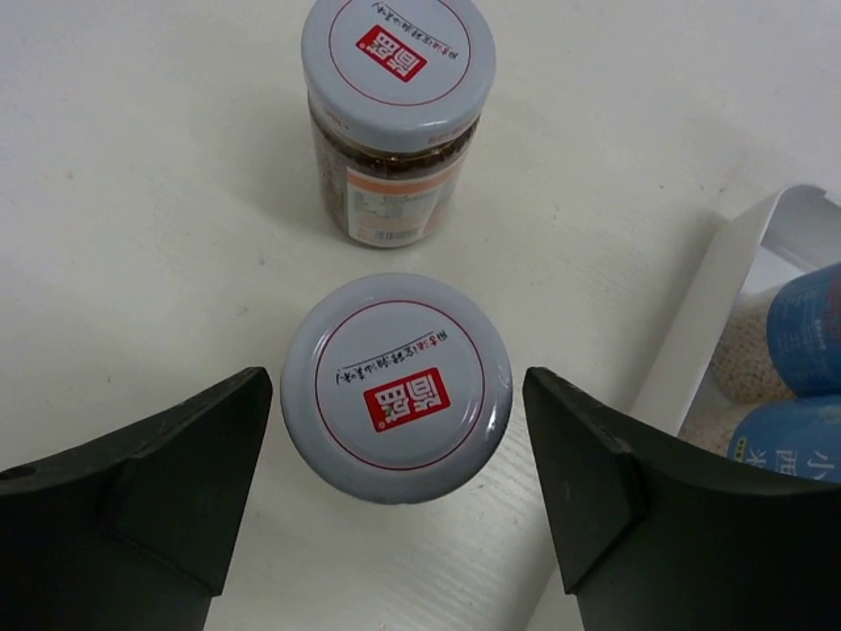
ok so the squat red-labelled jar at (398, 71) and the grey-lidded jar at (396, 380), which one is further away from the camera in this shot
Farther: the squat red-labelled jar

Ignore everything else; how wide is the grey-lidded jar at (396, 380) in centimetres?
Probably around 6.1 cm.

